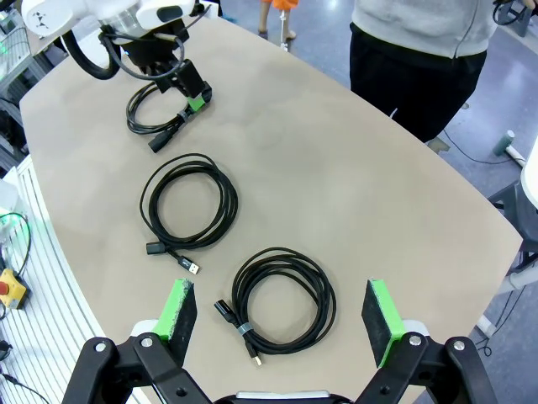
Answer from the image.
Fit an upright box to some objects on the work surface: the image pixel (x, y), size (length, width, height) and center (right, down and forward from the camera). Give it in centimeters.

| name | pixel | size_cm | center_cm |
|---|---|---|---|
| coiled black USB cable | [293, 264] | [14.5, 14.2, 2.1] | [1.3, 13.1, 38.5] |
| coiled black USB cable | [168, 243] | [17.3, 17.2, 1.6] | [-13.5, 0.6, 46.2] |
| coiled black USB cable | [164, 132] | [16.5, 9.9, 1.8] | [-22.6, -16.9, 55.1] |

